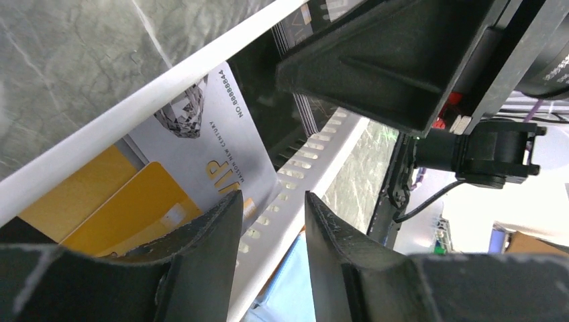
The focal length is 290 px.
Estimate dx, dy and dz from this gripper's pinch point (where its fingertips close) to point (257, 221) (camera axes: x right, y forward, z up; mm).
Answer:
(-9, 17, -16)

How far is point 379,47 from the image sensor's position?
0.131m

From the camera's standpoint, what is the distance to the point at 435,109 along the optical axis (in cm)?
12.9

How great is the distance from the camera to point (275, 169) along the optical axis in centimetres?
19.2

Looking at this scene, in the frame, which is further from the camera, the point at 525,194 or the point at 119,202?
the point at 525,194

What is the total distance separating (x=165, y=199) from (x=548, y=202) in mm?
1965

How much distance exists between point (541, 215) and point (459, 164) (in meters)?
1.817

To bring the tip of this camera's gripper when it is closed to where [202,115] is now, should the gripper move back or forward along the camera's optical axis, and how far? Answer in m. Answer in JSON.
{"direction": "back", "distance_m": 0.021}

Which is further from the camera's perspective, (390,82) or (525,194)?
(525,194)

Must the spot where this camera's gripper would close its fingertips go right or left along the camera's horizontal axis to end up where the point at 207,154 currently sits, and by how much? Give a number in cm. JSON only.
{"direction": "left", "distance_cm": 2.9}

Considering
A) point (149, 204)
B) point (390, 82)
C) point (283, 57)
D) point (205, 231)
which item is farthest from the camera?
point (283, 57)

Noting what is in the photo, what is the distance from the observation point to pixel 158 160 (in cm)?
11.6

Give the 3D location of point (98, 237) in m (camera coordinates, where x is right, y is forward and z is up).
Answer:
(-0.066, 0.103, -0.027)

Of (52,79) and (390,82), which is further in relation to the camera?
(390,82)

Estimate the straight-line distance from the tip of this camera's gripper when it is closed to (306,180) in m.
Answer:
0.038

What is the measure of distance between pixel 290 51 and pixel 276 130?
0.049 m

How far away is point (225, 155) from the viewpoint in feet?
0.468

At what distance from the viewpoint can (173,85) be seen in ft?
0.312

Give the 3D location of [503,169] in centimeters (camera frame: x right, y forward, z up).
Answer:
(26.6, 34.6, -0.8)

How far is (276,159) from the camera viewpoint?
0.192 metres

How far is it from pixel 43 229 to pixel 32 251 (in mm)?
76

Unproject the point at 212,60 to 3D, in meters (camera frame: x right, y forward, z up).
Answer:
(-0.026, 0.105, 0.037)

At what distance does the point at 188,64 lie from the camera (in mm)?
99

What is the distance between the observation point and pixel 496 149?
13.97 inches

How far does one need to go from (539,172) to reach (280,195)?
0.331 metres

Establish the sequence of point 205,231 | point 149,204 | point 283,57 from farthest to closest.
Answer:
1. point 283,57
2. point 149,204
3. point 205,231
